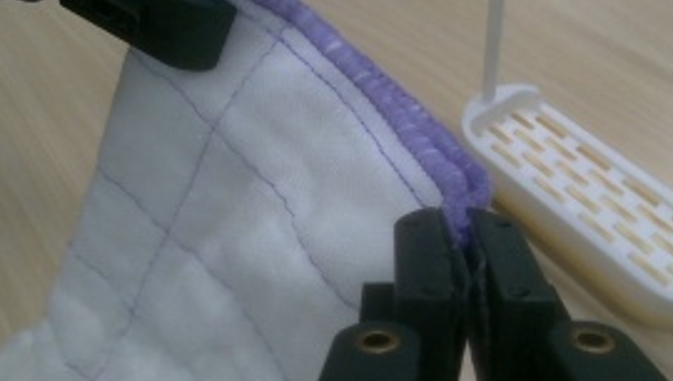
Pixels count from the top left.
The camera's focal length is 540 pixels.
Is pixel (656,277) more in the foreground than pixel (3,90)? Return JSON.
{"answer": true}
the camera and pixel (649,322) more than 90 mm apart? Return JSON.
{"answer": true}
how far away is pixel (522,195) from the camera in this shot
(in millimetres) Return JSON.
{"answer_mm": 264}
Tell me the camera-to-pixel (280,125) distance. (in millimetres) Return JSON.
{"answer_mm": 150}
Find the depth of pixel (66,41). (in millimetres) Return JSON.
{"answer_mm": 426}
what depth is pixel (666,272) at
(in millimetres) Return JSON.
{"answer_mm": 234}
